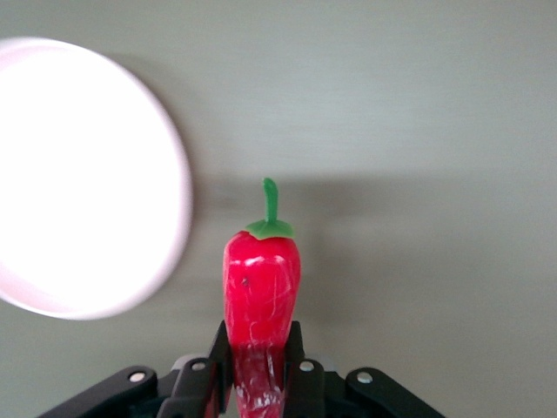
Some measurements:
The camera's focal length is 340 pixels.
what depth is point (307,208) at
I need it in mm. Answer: The camera is 245 millimeters from point (307,208).
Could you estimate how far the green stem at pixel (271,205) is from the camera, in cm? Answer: It's about 15.5 centimeters away.
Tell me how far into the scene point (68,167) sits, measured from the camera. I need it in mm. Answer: Depth: 253 millimeters.
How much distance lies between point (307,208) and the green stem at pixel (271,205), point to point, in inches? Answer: Around 3.7 inches.
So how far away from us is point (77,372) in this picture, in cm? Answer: Close to 29.6 centimeters.
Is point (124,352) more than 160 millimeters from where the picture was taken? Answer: yep
